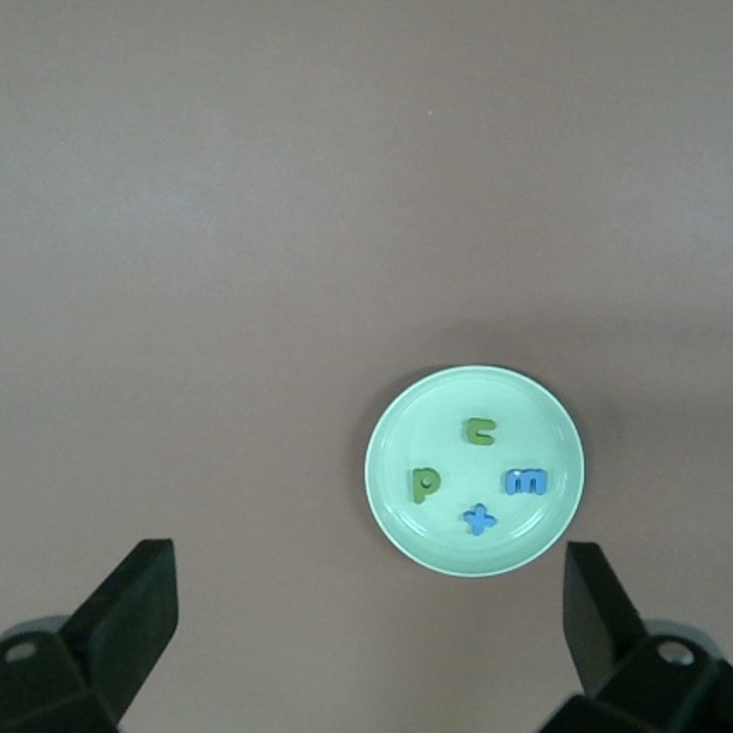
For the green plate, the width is 0.200 meters.
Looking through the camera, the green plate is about 0.623 meters away.
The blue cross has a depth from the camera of 0.622 meters.
